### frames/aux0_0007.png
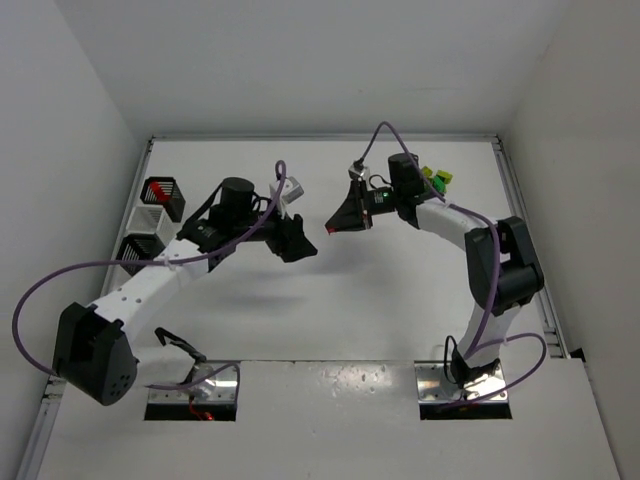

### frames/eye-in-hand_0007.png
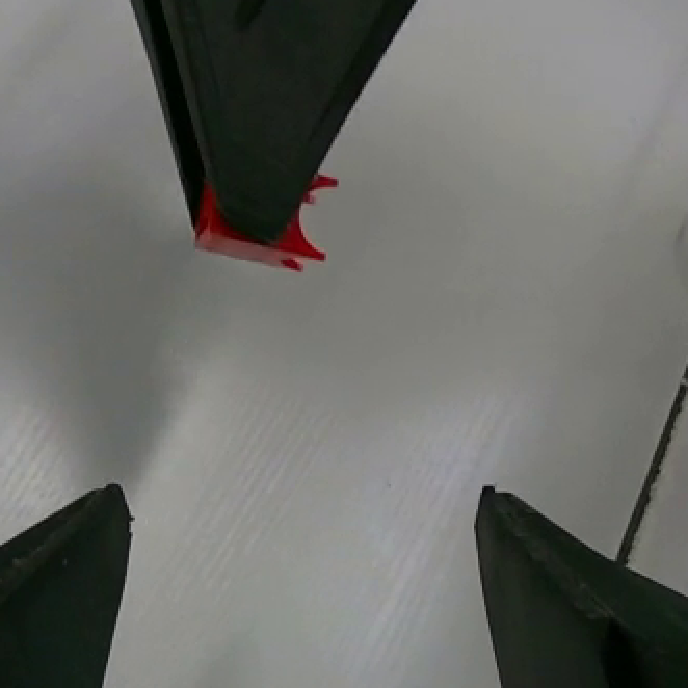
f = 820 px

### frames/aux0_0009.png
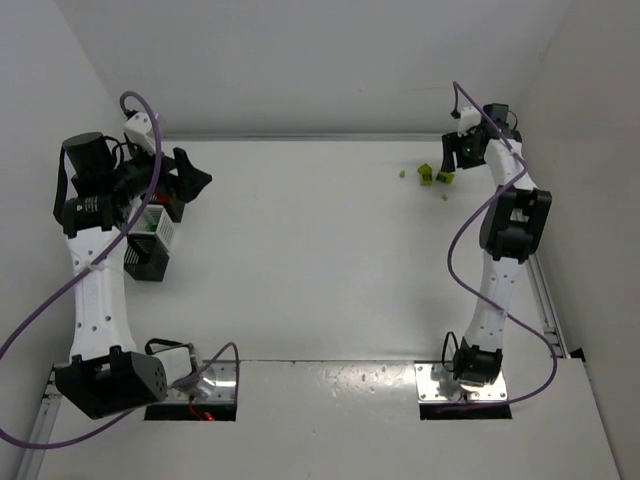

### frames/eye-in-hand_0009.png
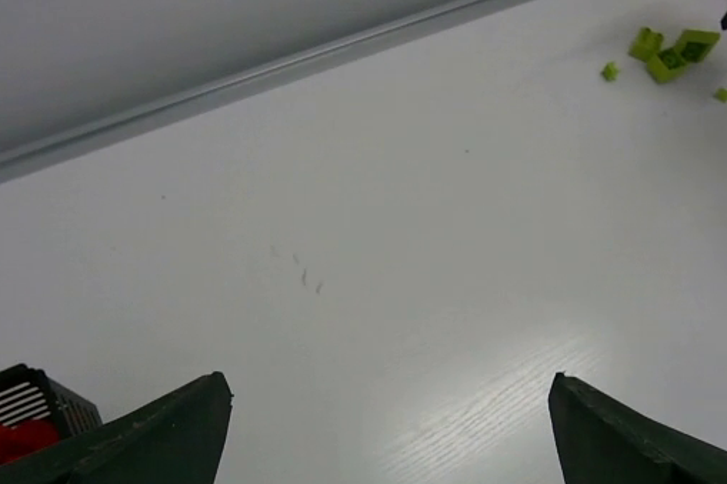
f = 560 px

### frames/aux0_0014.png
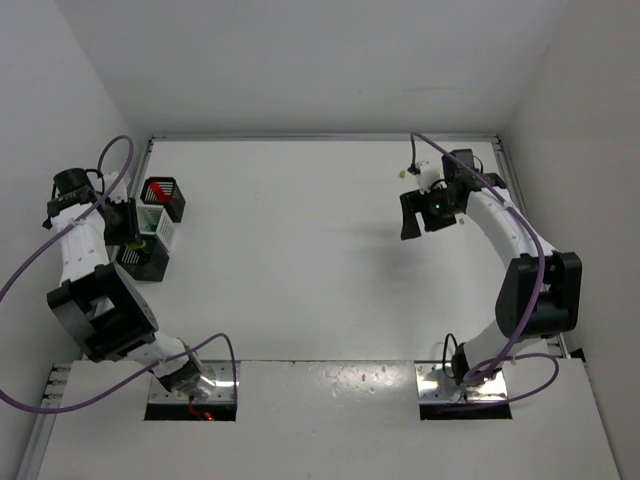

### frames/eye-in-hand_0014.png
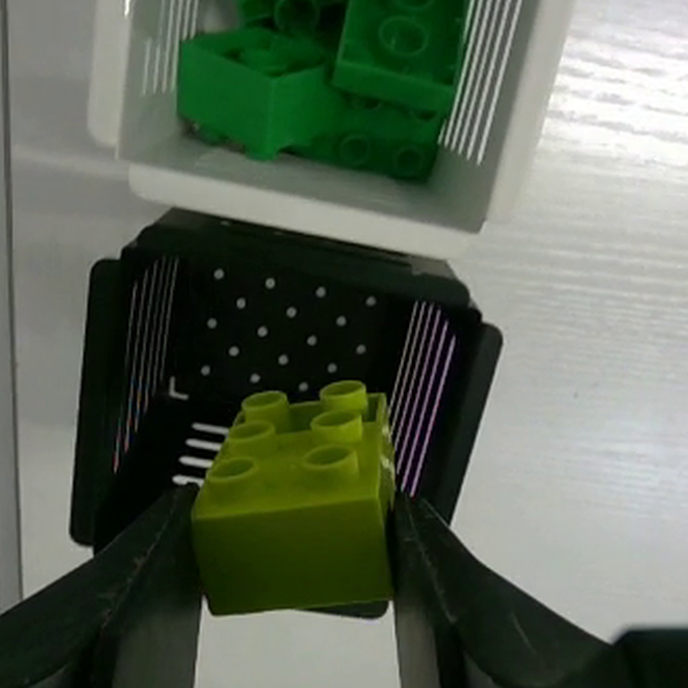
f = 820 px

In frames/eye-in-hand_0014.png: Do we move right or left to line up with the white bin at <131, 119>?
left

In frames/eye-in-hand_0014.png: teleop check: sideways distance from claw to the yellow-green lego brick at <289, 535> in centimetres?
left by 0.1

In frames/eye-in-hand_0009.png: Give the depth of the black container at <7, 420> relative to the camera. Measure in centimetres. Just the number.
39.1

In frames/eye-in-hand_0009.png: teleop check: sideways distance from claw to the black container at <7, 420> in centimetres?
left by 27.8

